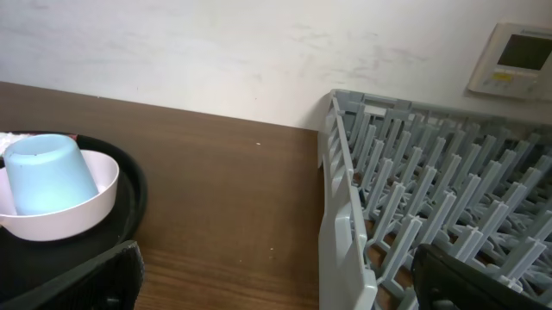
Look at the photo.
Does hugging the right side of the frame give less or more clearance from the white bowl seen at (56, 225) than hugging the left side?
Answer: More.
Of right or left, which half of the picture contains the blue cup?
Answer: Left.
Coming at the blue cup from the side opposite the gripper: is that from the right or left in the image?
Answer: Left.
